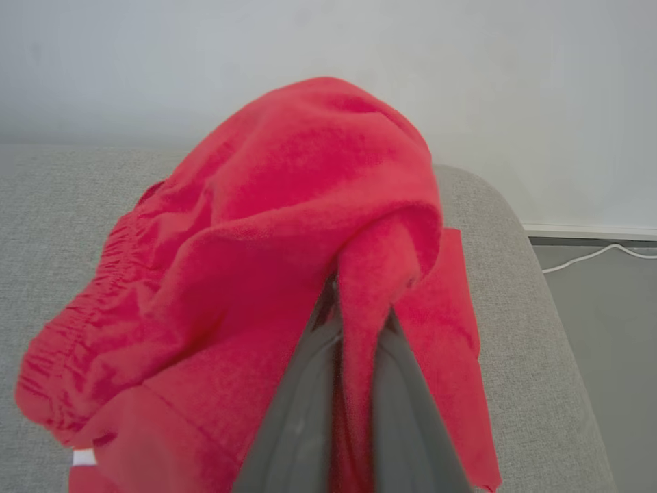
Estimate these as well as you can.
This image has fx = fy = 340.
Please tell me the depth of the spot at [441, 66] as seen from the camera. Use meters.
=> The spot at [441, 66] has a depth from the camera of 0.360 m.
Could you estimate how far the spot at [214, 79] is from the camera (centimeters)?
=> The distance between the lens and the spot at [214, 79] is 37.5 cm.
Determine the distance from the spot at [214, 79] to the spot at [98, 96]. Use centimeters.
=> The actual distance between the spot at [214, 79] and the spot at [98, 96] is close to 12.8 cm.
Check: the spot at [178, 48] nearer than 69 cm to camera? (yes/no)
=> yes
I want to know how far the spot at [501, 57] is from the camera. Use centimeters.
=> In this image, the depth of the spot at [501, 57] is roughly 34.6 cm.
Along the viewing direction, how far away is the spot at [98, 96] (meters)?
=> Measured from the camera, the spot at [98, 96] is 0.382 m away.
